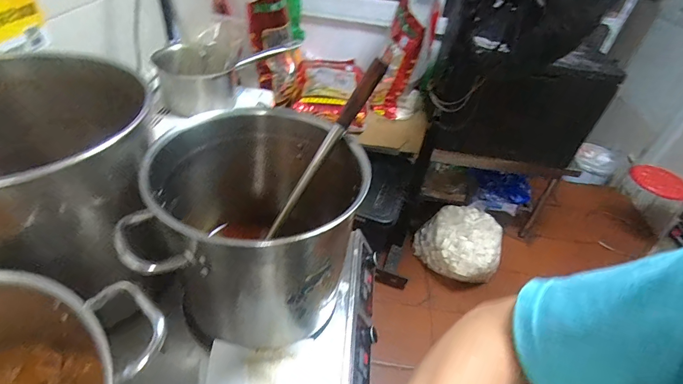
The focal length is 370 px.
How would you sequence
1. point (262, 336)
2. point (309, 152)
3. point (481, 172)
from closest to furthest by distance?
point (262, 336) → point (309, 152) → point (481, 172)

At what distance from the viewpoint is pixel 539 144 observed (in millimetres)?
1906

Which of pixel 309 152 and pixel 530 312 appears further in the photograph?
pixel 309 152

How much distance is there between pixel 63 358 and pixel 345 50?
199.4 centimetres

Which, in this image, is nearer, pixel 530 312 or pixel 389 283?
pixel 530 312

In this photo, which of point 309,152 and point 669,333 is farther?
point 309,152

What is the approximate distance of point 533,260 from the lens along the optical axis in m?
2.281

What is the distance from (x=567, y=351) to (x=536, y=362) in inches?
0.98

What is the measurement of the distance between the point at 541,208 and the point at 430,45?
123.3 cm

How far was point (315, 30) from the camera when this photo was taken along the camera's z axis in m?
2.029

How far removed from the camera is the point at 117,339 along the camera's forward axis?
584 mm

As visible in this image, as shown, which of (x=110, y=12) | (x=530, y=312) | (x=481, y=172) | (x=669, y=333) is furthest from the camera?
(x=481, y=172)

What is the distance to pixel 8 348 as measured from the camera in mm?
506

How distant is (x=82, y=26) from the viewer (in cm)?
88.3

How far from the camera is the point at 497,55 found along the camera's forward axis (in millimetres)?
1411

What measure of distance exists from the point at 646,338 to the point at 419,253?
1.729 meters

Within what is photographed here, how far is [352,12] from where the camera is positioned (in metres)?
1.840

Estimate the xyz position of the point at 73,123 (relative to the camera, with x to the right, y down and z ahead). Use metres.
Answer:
(-0.480, -0.122, 0.667)

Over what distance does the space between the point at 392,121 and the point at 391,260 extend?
0.699m

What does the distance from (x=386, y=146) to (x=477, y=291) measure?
0.909 meters

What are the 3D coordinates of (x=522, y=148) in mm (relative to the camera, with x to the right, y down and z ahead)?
(935, -227, 1927)

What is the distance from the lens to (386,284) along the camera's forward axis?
70.19 inches

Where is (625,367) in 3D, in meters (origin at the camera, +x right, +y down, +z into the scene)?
(0.177, 0.110, 0.233)
